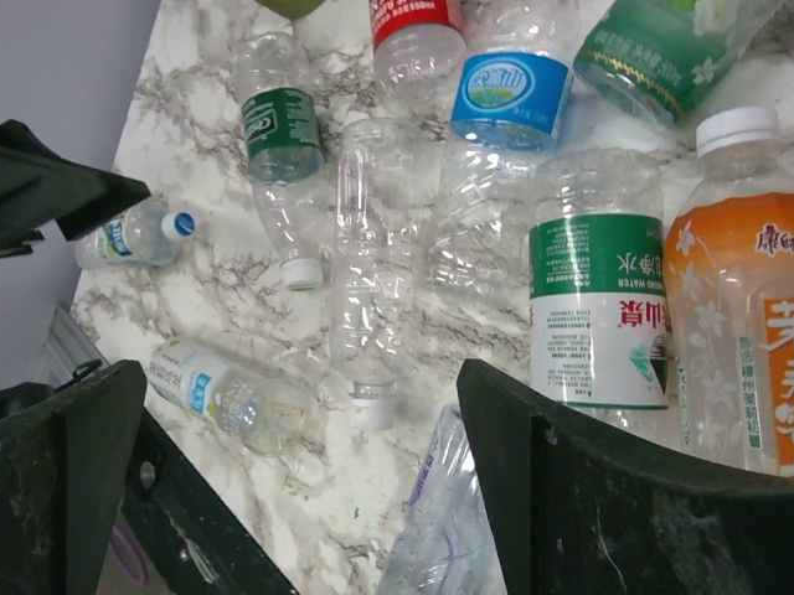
Which way should I jog the tool to line it up with the orange-filled bottle, left or right? right
How far away along the pointing direction is the orange-filled bottle from the gripper fingertips? around 0.069 m
